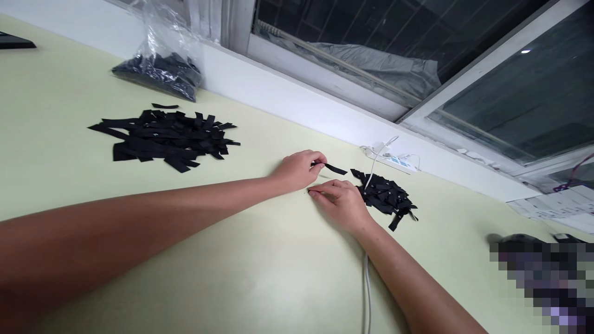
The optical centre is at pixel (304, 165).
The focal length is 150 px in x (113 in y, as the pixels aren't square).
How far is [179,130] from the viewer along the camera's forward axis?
0.936ft

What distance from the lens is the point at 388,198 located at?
36.9 centimetres

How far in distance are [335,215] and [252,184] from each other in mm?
157

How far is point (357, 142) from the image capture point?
0.58 meters

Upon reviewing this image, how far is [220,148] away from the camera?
1.022 ft

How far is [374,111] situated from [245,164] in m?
0.57

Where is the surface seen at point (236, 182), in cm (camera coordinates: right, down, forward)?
(-9.3, 3.1, 20.3)

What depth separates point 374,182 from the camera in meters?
0.40

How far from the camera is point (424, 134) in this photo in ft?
1.99

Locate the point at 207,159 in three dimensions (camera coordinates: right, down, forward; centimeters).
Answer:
(-18.5, -1.5, 27.9)

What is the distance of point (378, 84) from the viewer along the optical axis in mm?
641

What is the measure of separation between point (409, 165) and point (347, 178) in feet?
1.17

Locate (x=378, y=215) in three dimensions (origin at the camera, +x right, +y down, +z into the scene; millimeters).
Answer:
(172, 155, 348)

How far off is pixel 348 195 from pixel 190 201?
0.725 ft

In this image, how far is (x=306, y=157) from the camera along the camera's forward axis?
26.6 centimetres

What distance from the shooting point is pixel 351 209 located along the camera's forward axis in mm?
246
